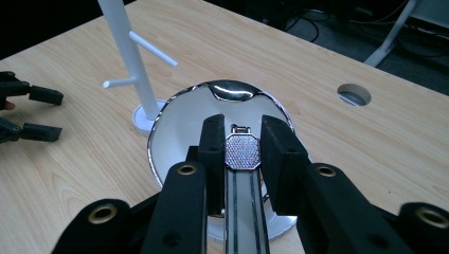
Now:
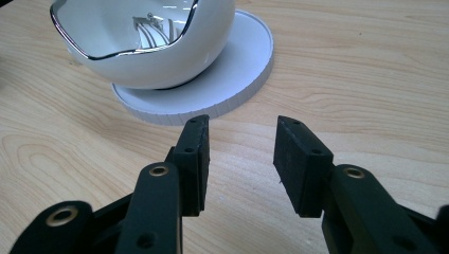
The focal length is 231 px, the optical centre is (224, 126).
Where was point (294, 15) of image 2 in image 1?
[335, 146]
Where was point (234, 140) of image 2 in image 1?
out of view
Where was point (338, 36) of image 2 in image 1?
[369, 188]
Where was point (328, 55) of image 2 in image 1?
hidden
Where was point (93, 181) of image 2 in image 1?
out of view
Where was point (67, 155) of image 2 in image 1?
hidden
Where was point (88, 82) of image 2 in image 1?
[145, 159]
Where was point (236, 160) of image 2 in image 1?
out of view
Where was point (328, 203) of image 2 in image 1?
on the gripper
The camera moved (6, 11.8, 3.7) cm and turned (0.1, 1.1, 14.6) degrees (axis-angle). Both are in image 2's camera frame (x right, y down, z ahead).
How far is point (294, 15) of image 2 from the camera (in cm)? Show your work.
Match in image 1: (335, 146)
Lens distortion: small
Without the rotation = (335, 146) rotated by (-0.1, -1.1, -14.6) degrees = (331, 118)
Shift in y = 118 - 15 = 103 px
Pixels from centre = 118 - 126 = -8 px
Depth = (focal length * move down - pixels from centre * move ahead) / shift = (231 * 11.8 - (-8) * 3.7) / 103 = (2725.8 - (-29.6)) / 103 = 2755.4 / 103 = 26.8 cm
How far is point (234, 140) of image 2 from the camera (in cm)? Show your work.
Match in image 1: out of view, so can't triangulate
Depth by eye ~ 17.9 cm
